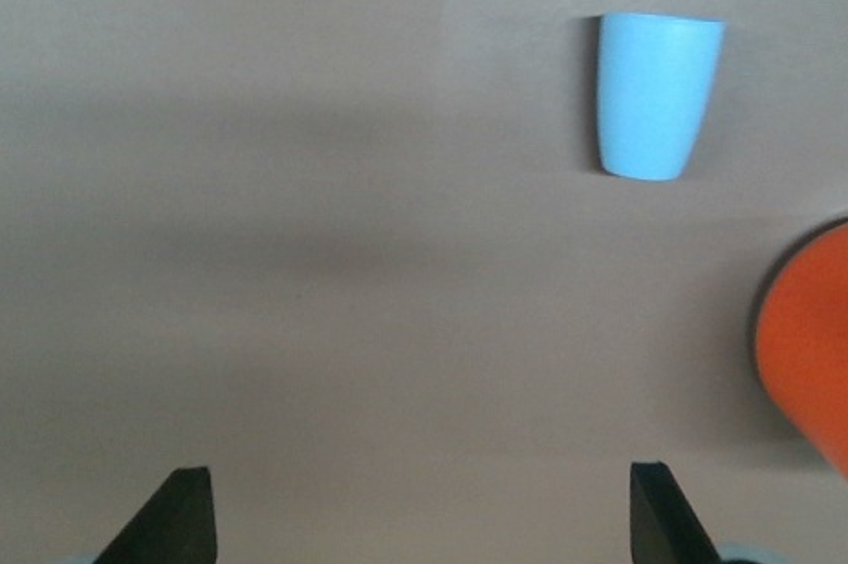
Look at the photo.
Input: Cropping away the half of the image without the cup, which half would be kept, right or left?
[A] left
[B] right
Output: B
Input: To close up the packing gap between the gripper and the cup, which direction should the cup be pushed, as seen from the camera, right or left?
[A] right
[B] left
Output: B
